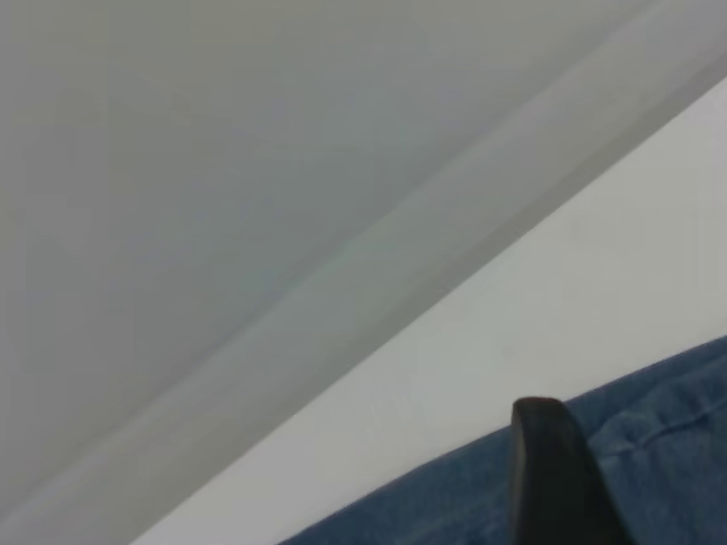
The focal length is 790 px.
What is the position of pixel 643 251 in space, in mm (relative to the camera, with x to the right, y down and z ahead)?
(179, -13, 508)

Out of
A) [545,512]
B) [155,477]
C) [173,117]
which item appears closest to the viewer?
[545,512]

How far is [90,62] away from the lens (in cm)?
37.1

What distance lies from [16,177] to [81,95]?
5.1 cm

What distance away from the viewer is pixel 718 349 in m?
0.428

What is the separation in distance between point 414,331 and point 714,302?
0.600ft

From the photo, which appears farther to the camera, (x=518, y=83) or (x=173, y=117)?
(x=518, y=83)

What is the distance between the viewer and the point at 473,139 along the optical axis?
0.538m

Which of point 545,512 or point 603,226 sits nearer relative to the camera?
point 545,512

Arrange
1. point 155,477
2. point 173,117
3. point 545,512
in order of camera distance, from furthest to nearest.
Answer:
1. point 155,477
2. point 173,117
3. point 545,512

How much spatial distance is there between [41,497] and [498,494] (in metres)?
0.294

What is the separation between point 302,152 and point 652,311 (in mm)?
228

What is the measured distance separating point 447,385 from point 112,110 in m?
0.250

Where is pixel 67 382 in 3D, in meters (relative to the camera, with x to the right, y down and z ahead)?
(-0.176, 0.065, 0.472)

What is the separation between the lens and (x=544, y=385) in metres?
0.462

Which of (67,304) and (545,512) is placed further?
(67,304)

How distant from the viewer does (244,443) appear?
0.519 meters

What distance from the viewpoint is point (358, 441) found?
1.575ft

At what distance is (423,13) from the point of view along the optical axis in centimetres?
45.6

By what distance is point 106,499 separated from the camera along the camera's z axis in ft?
1.683

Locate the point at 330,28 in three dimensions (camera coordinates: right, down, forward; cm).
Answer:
(-1.8, -13.1, 42.7)

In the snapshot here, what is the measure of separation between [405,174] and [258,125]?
0.119 meters

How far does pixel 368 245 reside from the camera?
1.742ft
